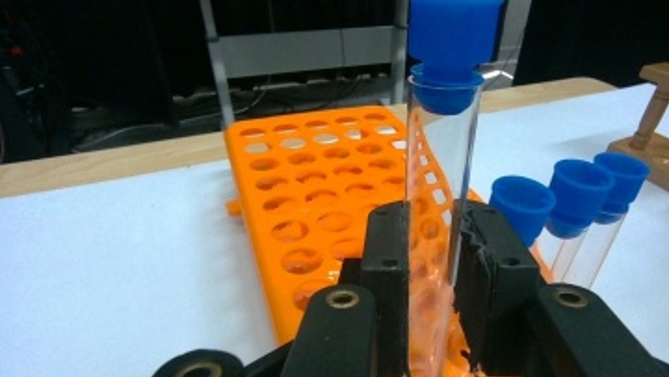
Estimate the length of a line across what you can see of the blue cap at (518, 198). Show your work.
Real span ≈ 1.5 cm
Opposite edges: (499, 179), (544, 224)
Span in the image = sqrt((544 - 499)^2 + (224 - 179)^2) = 64 px
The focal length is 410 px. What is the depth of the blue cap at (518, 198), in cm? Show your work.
Distance from the camera = focal length * real span / span in the image = 410 * 1.5 / 64 = 9.6 cm
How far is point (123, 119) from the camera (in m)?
1.725
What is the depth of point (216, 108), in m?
1.896
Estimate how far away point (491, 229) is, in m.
0.087
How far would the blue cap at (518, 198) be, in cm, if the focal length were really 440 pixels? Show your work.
Distance from the camera = focal length * real span / span in the image = 440 * 1.5 / 64 = 10.3 cm
